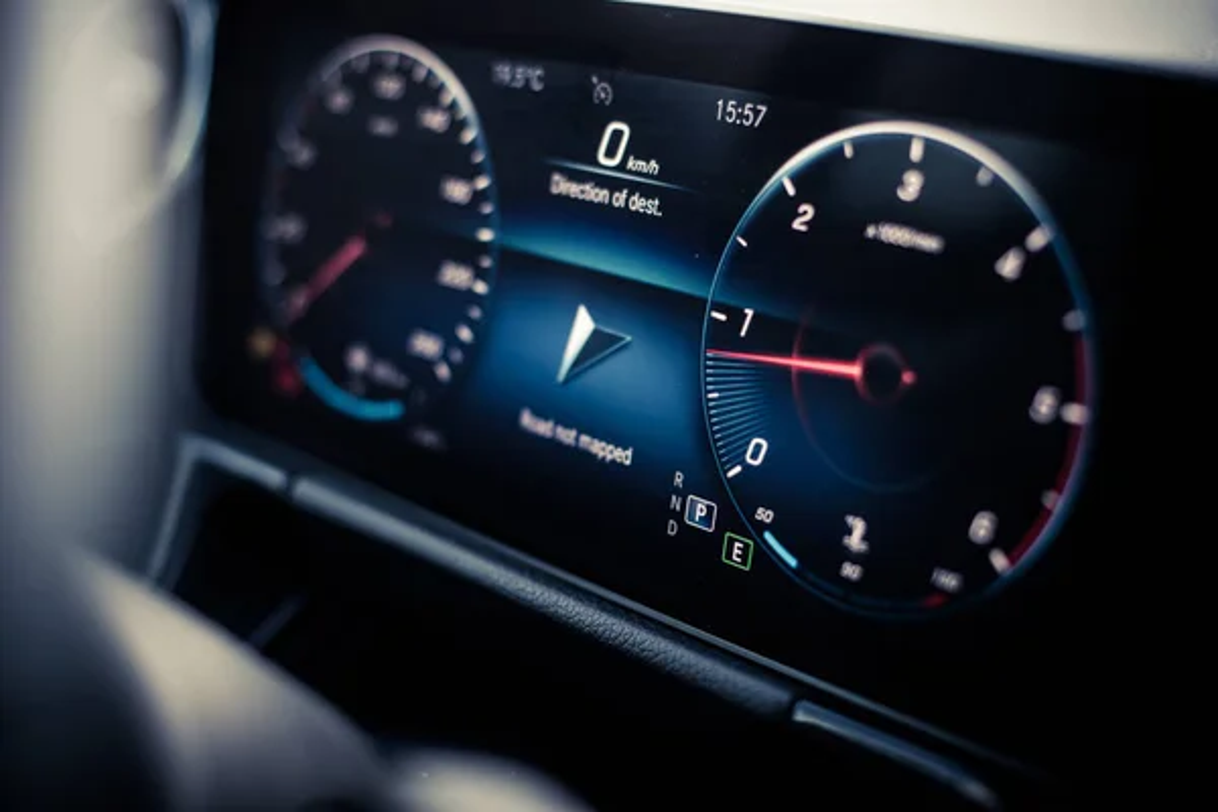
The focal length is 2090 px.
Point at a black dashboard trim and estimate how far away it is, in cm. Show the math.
Location: (573, 607)
Edges: (177, 461), (1042, 784)
Apparent size = √((1042 - 177)² + (784 - 461)²) = 923 px
Physical size ≈ 20.0 cm
Distance from the camera = focal length × physical size / apparent size = 2090 × 20.0 / 923 = 45.3 cm
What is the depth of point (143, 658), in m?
0.45
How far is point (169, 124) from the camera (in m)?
0.53
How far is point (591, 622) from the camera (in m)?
0.45
